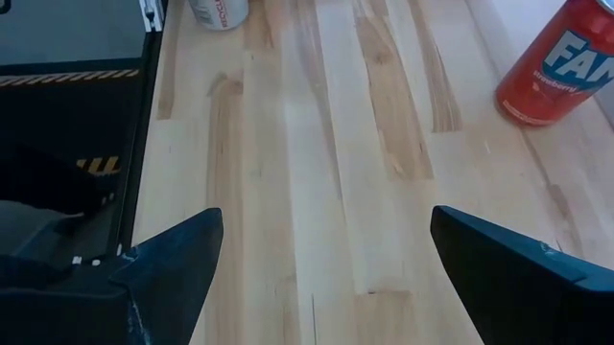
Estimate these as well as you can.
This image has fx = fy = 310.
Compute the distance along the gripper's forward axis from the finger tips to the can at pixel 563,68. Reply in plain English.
15.8 cm more.
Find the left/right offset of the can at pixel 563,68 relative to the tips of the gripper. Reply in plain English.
19.0 cm right or so.
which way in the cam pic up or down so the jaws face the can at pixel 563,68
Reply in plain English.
Go up to aim at the can at pixel 563,68.
